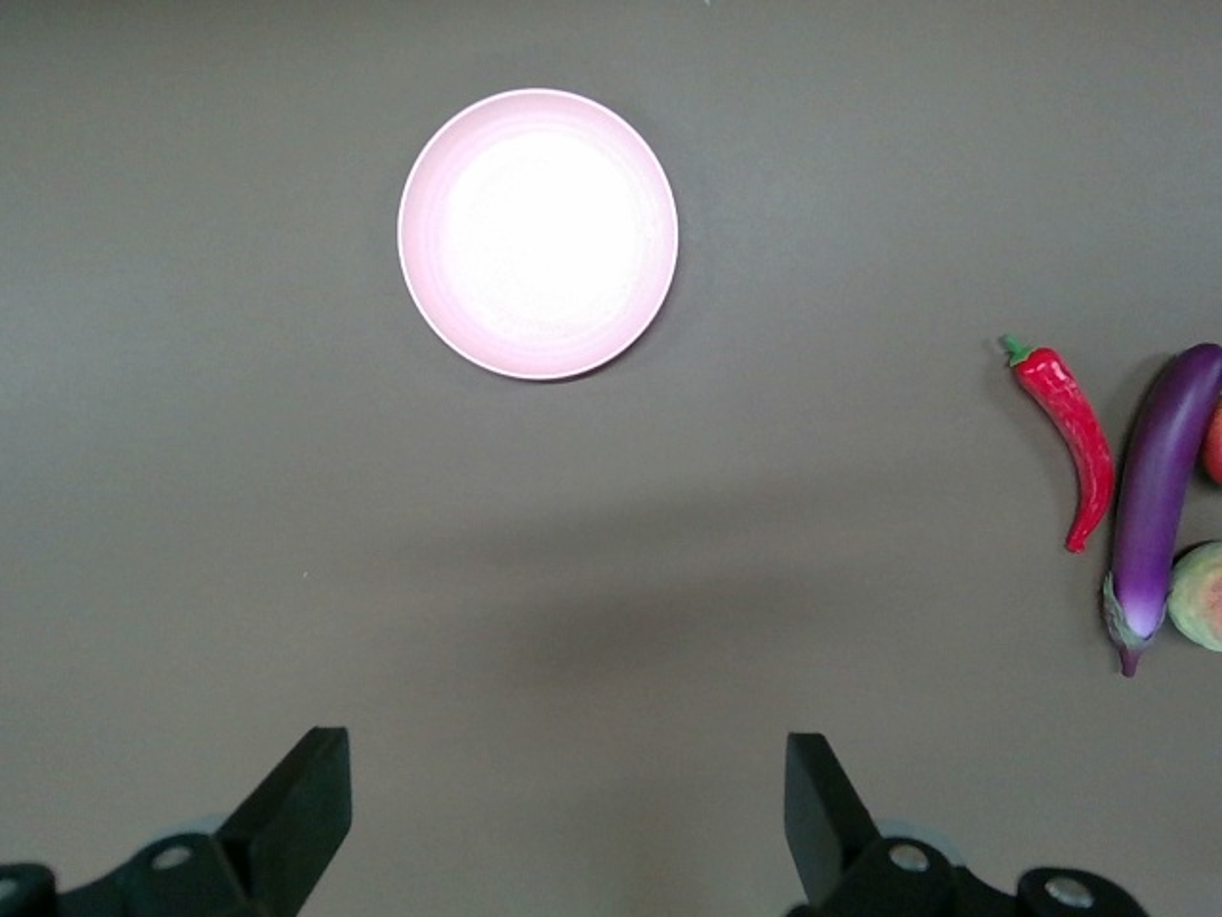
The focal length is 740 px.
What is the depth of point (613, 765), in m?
0.60
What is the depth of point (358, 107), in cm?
53.2
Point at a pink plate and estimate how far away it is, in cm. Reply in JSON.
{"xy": [537, 211], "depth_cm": 52.9}
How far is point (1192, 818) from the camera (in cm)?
59.2
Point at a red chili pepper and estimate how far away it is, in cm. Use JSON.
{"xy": [1041, 371], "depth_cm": 52.6}
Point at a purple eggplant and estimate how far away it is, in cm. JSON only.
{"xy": [1177, 409], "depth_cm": 51.1}
